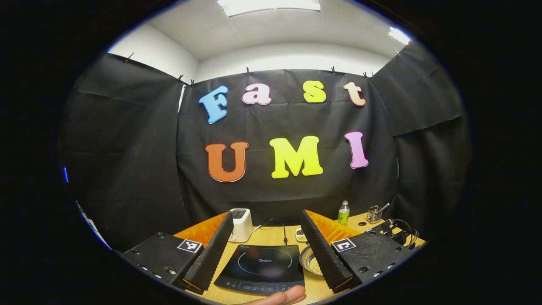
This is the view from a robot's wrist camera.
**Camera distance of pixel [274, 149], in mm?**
Around 892 mm.

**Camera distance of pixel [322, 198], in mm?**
Around 803 mm.

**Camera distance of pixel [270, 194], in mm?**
Around 848 mm.

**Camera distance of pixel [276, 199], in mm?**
Around 840 mm.

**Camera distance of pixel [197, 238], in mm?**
Around 77 mm.

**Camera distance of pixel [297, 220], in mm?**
Around 801 mm.

